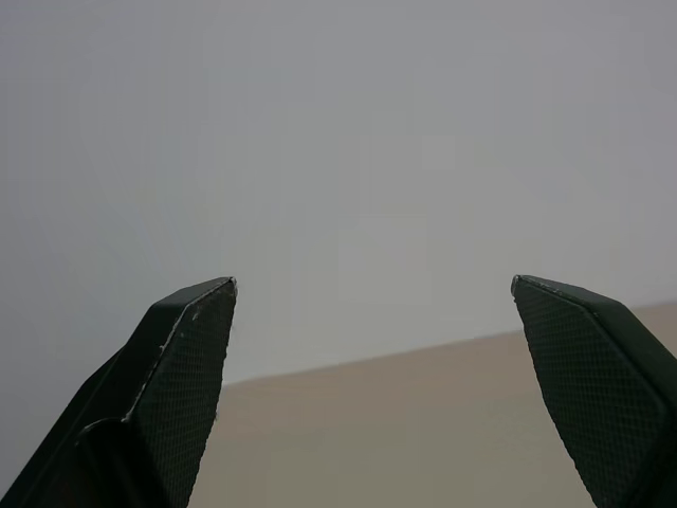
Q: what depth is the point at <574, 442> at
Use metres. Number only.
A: 0.079
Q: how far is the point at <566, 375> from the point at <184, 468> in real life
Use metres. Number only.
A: 0.073
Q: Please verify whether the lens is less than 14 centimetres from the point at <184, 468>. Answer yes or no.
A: yes
